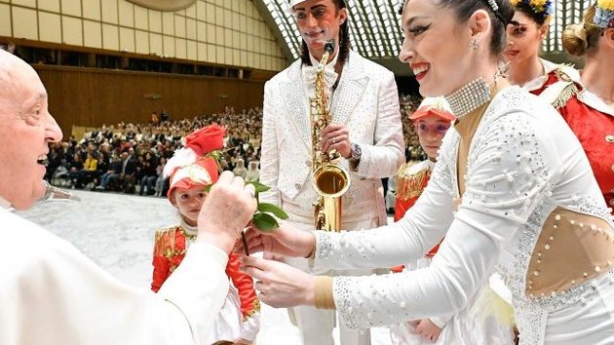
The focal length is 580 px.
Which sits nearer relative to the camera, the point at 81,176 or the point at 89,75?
the point at 81,176

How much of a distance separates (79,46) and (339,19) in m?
19.9

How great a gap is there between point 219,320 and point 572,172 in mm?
1775

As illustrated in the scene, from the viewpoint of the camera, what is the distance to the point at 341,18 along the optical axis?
2.89m

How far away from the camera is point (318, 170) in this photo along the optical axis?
2.56 meters

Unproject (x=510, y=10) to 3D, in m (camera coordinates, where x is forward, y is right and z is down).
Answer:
(1.60, 0.53, -0.43)

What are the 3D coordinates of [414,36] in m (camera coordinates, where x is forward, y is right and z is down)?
(1.56, 0.28, -0.35)

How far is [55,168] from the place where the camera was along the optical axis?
1168cm

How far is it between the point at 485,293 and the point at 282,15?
1235 inches

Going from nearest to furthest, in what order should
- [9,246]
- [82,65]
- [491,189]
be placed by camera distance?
[9,246], [491,189], [82,65]

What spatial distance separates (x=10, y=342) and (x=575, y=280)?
126cm

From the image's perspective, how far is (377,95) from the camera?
2.84m

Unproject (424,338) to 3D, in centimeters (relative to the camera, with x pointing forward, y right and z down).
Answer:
(250, 49, 71)

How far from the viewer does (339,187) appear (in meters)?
2.56

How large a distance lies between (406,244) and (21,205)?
113 cm

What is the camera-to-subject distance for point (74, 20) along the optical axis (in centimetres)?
2025

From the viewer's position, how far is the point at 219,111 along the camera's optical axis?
28221 millimetres

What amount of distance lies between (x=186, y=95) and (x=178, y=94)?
528 millimetres

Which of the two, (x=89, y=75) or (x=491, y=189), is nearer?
(x=491, y=189)

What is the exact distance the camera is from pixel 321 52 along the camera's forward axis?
2872mm

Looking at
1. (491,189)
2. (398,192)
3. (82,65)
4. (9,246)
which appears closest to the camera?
(9,246)

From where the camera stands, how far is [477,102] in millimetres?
1528

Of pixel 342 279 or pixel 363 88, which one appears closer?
pixel 342 279
